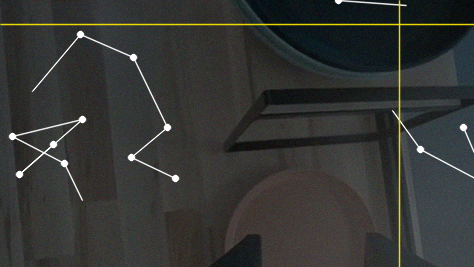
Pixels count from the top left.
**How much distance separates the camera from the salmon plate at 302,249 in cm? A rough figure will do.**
44 cm.

